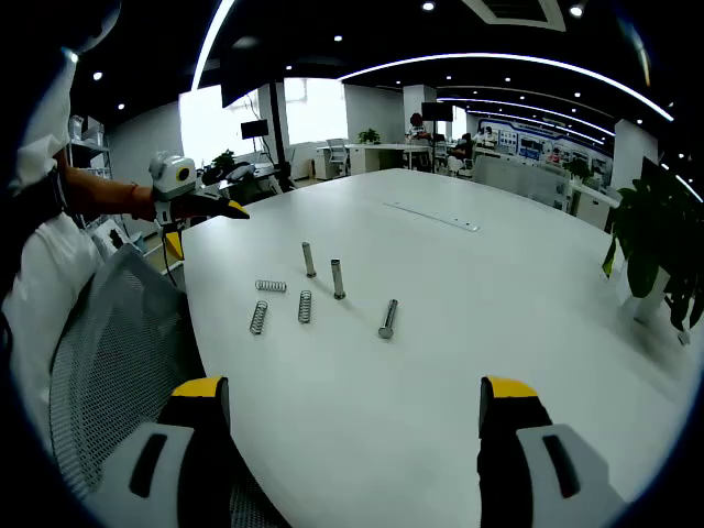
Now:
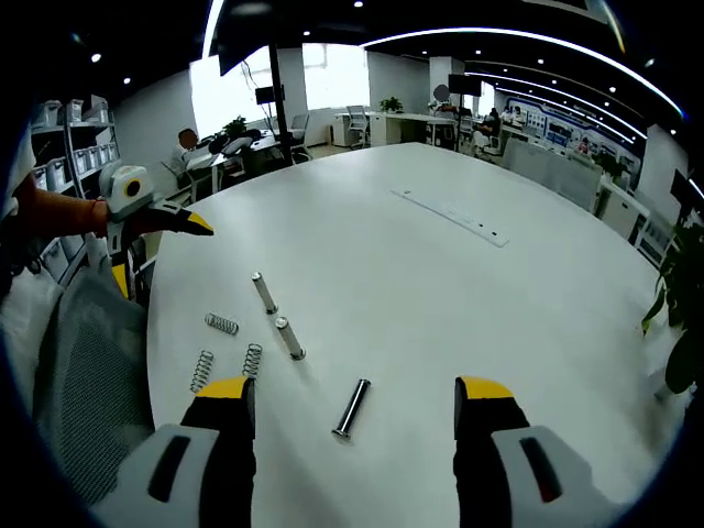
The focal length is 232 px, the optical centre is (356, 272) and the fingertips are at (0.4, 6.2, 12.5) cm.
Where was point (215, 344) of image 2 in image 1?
[267, 300]
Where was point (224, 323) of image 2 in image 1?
[274, 285]
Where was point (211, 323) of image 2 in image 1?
[260, 287]
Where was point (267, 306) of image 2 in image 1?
[308, 271]
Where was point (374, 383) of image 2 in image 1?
[401, 306]
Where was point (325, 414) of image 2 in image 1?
[368, 325]
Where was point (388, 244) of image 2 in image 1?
[389, 234]
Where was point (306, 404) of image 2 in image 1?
[353, 322]
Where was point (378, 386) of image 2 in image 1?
[404, 310]
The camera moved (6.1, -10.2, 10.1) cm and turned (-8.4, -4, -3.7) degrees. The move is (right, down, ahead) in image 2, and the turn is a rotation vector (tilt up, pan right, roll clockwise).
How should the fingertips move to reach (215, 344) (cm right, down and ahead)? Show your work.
Match in image 1: (267, 300)
Lens distortion: too large to triangulate
Depth: about 23.5 cm
Right of the camera: about -17.1 cm
Down from the camera: about 8.8 cm
From the fingertips = (right, down, depth) - fingertips = (-17.1, 8.8, 23.5) - (0.4, 6.2, 12.5) = (-17.5, 2.6, 11.0) cm
Between the fingers? no
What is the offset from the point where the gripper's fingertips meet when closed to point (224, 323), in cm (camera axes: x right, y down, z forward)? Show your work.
Match in image 1: (274, 285)
Lens distortion: too large to triangulate
Depth: about 25.0 cm
Right of the camera: about -16.2 cm
Down from the camera: about 6.3 cm
From the fingertips = (right, down, depth) - fingertips = (-16.2, 6.3, 25.0) - (0.4, 6.2, 12.5) = (-16.6, 0.1, 12.5) cm
Between the fingers? no
